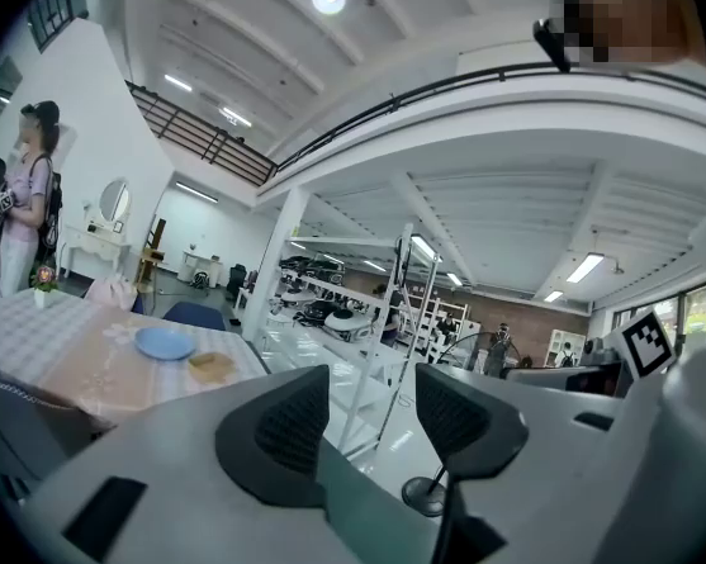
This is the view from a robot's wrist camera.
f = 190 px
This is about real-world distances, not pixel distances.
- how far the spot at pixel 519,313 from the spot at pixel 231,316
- 728 centimetres
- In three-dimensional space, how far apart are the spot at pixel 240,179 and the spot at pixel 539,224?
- 587 centimetres
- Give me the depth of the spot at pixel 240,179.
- 397 centimetres
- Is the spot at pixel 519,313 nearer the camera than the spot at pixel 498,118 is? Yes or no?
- No
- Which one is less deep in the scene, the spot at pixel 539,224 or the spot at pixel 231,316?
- The spot at pixel 539,224
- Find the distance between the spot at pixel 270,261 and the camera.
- 256 centimetres
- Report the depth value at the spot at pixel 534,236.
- 203 centimetres
